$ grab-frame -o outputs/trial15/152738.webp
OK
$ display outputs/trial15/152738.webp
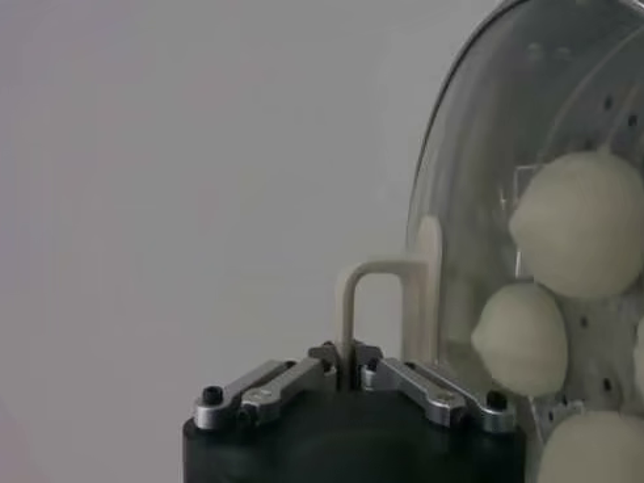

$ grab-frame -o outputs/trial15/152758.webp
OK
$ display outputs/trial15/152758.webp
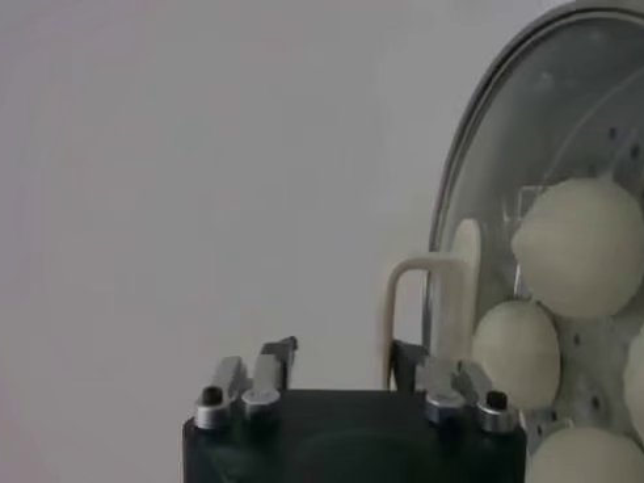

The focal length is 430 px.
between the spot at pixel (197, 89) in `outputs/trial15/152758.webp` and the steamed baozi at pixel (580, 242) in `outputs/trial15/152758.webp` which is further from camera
the spot at pixel (197, 89) in `outputs/trial15/152758.webp`
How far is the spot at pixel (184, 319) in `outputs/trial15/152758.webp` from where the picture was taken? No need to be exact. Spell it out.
five hundred twelve millimetres
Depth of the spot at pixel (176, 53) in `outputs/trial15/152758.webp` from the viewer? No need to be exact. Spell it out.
five hundred seventeen millimetres
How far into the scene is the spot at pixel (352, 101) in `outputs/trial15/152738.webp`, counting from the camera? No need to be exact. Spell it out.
five hundred one millimetres
